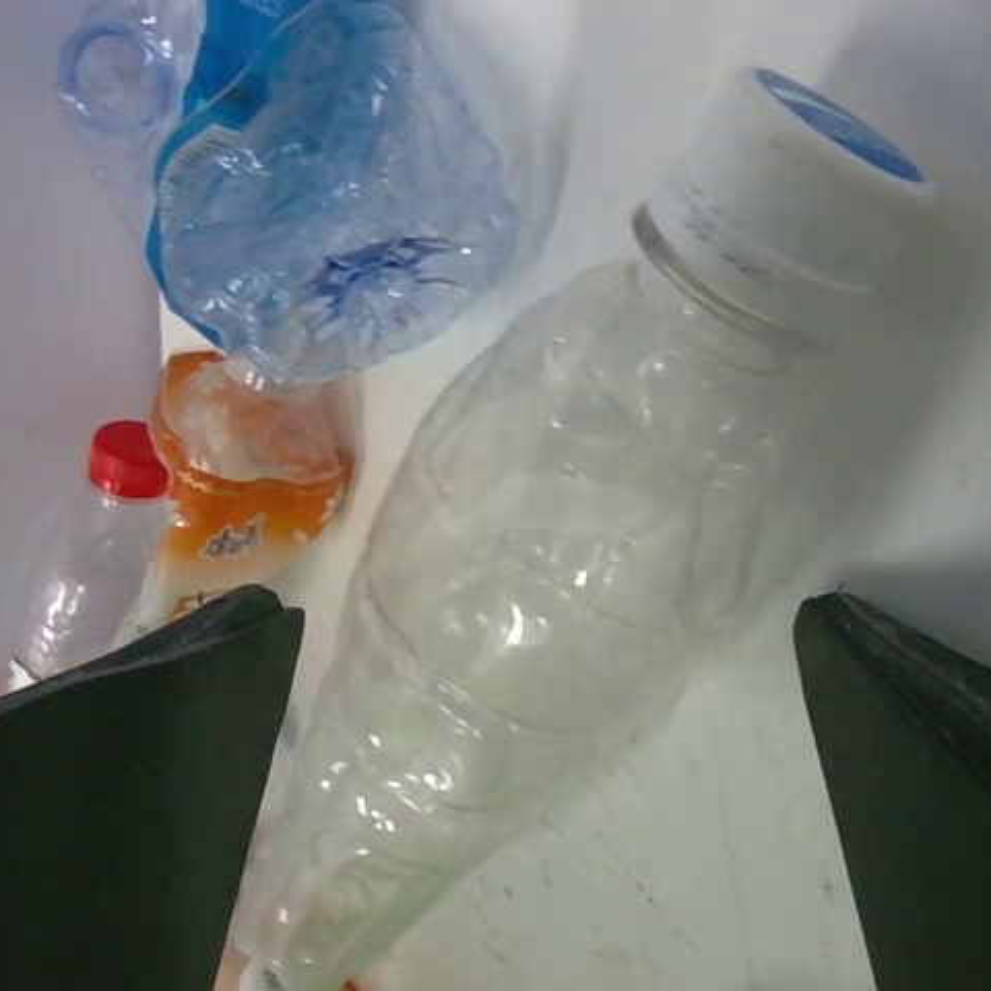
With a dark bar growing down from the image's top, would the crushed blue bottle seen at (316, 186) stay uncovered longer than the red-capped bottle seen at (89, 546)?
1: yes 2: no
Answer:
2
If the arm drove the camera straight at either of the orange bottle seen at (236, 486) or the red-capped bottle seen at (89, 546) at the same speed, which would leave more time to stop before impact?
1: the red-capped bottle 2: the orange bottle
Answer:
1
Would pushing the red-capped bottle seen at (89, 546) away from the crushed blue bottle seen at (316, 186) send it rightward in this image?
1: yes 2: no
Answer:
2
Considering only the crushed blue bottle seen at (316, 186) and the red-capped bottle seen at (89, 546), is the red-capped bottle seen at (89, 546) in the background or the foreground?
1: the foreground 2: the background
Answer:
2
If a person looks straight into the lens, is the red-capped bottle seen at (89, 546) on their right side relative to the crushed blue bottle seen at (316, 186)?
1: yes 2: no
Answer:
1
